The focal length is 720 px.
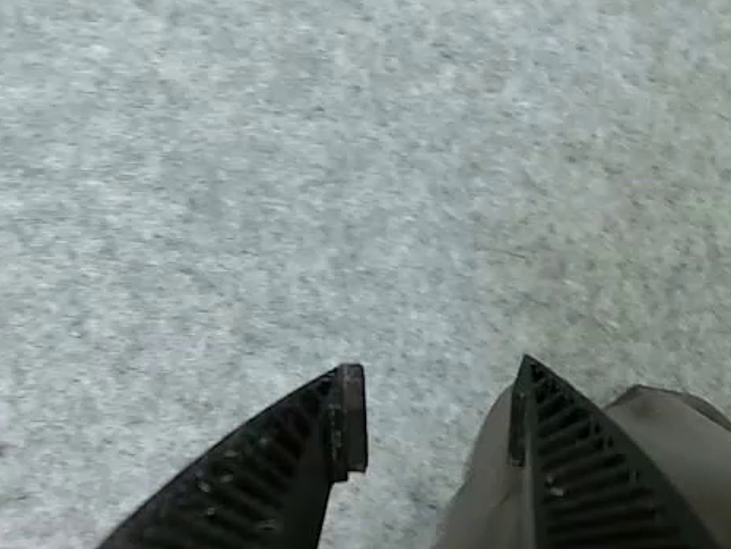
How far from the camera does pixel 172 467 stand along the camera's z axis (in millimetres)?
204

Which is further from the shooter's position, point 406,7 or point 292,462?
point 406,7

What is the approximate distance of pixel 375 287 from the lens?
0.210 meters

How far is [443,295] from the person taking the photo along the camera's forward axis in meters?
0.212

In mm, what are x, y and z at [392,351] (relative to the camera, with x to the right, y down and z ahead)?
(8, 23, 211)

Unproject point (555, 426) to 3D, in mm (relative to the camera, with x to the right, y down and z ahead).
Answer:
(31, 25, 117)

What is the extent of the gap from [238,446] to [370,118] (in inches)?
4.99

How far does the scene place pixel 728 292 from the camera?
0.221 metres

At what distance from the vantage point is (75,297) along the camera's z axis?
202 millimetres

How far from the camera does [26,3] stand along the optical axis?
7.88 inches

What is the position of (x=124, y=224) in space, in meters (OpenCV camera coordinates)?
(-0.067, -0.014, 0.204)

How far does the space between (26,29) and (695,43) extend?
19.6cm

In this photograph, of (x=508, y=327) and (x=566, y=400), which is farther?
(x=508, y=327)

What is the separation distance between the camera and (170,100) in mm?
205

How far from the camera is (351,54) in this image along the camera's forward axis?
0.690ft

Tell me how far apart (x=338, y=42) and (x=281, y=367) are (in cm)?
9.6

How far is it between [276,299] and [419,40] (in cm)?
8.7

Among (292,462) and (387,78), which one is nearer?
(292,462)

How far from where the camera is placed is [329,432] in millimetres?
121

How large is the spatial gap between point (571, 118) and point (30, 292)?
163mm
